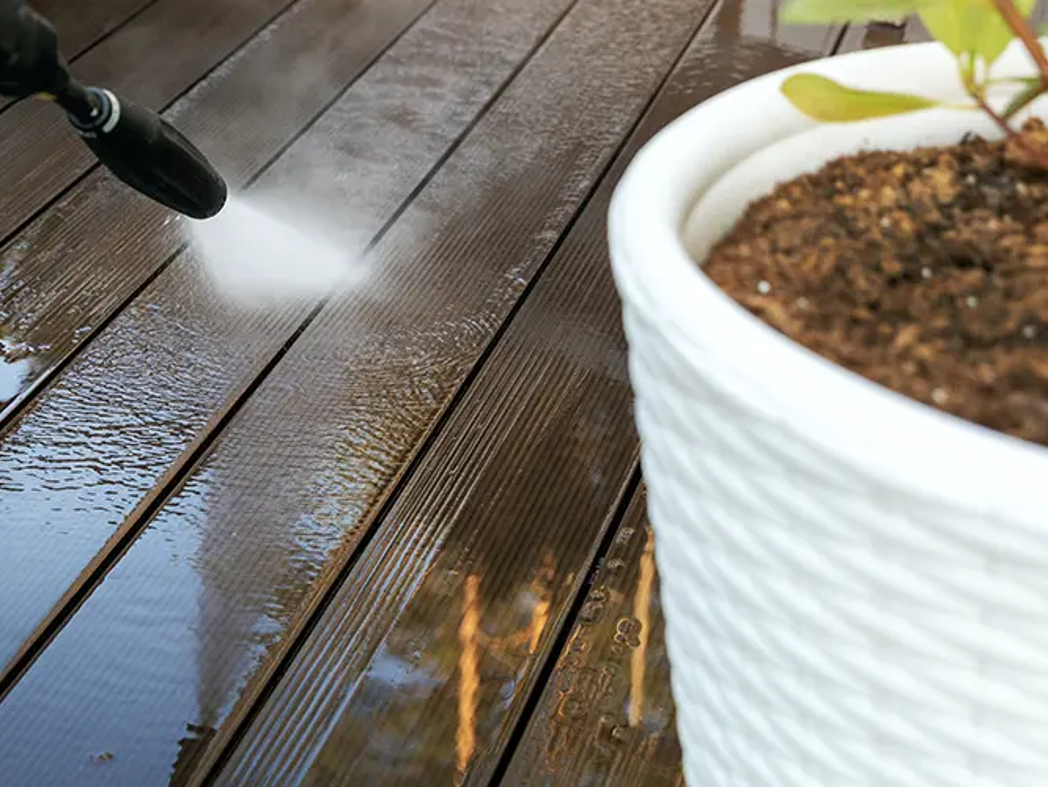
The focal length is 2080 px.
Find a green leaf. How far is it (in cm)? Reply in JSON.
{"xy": [845, 101], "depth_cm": 87.8}
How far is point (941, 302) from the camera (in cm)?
84.9
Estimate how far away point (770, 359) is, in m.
0.773
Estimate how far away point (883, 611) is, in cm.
79.8
